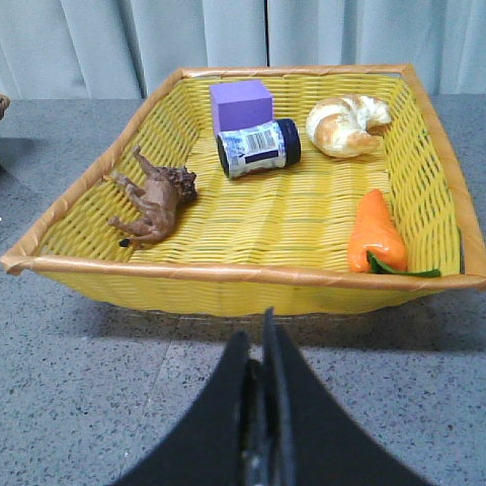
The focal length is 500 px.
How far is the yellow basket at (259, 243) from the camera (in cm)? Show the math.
True size ≈ 30.0 cm
Opposite edges: (63, 194), (466, 187)
Size in the image = √((466 − 63)² + (194 − 187)²) = 403 px
Depth = focal length × true size ÷ size in the image = 500 × 30.0 ÷ 403 = 37.2 cm
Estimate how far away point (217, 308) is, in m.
0.333
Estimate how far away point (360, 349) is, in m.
0.328
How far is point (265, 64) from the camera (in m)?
0.712
